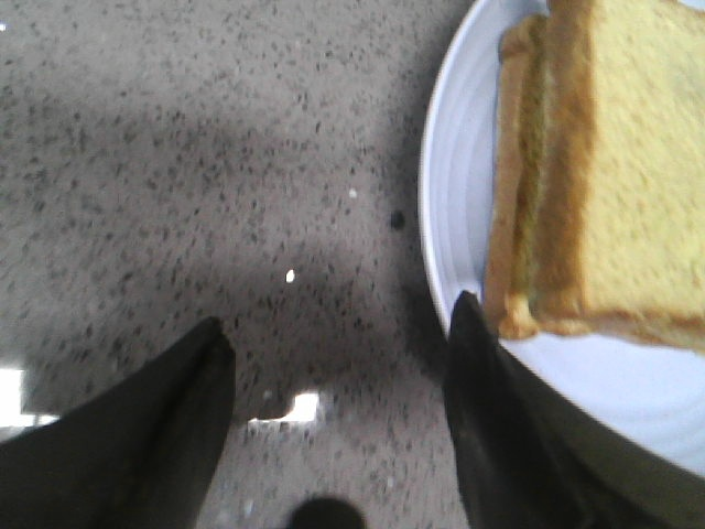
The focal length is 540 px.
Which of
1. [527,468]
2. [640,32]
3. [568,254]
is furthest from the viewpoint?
[640,32]

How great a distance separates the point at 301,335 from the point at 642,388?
14.7 centimetres

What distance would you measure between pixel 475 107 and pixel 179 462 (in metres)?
0.17

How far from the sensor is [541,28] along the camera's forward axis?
19.7 cm

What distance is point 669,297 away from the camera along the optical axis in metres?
0.15

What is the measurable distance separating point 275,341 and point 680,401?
176 mm

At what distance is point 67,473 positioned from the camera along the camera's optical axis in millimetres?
63

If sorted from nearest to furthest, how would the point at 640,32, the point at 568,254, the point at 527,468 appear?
the point at 527,468, the point at 568,254, the point at 640,32

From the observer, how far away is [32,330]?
0.531 ft

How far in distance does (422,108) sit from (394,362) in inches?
3.83

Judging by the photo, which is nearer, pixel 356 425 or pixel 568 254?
pixel 568 254

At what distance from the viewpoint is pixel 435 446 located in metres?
0.20

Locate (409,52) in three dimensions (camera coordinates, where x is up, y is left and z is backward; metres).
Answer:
(0.073, -0.022, -0.211)

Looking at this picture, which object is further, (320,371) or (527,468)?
(320,371)

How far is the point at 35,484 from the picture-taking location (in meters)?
0.06

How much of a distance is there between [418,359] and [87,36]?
0.514 ft

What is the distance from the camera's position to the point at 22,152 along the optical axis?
16.6 centimetres

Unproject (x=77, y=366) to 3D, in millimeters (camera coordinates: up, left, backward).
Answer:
(-38, 83, -165)

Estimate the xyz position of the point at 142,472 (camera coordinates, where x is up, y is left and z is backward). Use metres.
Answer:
(-0.031, 0.028, -0.074)

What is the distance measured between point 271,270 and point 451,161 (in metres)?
0.08

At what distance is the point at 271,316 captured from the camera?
184mm

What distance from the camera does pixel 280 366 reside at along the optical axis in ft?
0.60
